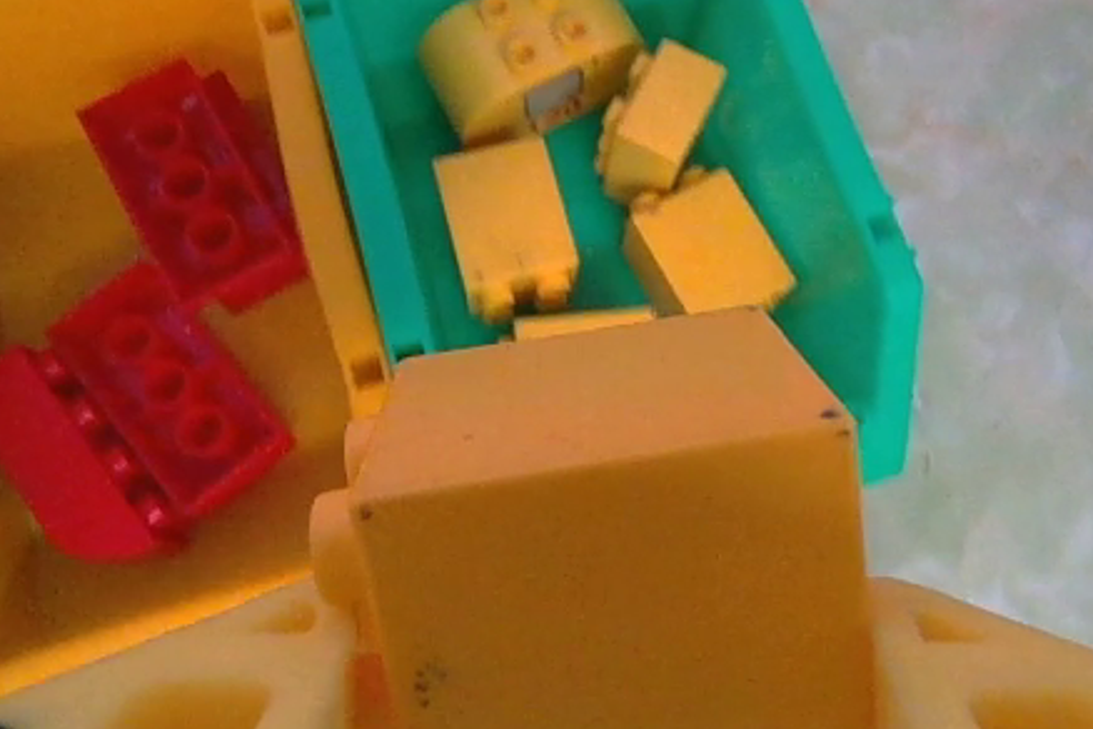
In reality, the yellow brick located at <517, 258> is 31 millimeters wide.
Judging from the image, the yellow brick located at <517, 258> is about 44 millimeters long.
From the look of it, the yellow brick located at <517, 258> is 265 millimeters from the camera.
